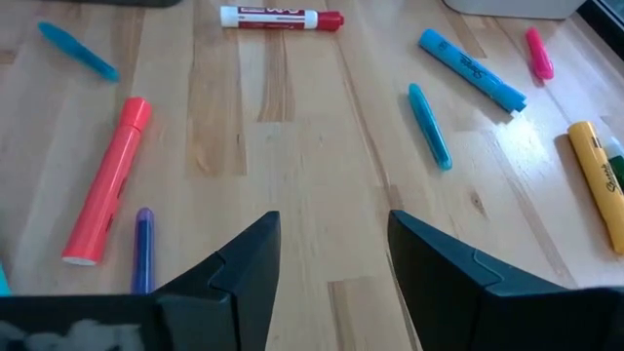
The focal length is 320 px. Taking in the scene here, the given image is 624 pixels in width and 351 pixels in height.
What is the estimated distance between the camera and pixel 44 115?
0.760ft

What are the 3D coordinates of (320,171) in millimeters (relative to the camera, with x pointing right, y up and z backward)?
(8, 1, -240)

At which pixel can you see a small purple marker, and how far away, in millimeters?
[142,248], 189 millimeters

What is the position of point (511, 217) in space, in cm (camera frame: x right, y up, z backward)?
(15.5, -3.5, -24.2)

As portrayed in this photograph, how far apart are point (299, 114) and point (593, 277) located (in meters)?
0.25

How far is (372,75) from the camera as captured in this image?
0.995 feet

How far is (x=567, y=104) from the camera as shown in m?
0.32

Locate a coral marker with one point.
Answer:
(102, 185)

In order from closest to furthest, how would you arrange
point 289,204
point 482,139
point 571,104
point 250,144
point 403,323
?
point 403,323 → point 289,204 → point 250,144 → point 482,139 → point 571,104

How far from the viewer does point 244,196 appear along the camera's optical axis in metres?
0.22

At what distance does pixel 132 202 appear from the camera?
0.21 metres

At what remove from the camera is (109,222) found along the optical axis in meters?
0.19

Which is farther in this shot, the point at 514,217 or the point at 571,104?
the point at 571,104

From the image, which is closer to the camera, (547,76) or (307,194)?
(307,194)

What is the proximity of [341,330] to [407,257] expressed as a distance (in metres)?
0.12

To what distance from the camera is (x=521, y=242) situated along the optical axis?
0.23 meters

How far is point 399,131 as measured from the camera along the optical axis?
0.27 metres

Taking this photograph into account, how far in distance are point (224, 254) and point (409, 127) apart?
23.7 centimetres

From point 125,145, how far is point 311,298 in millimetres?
159
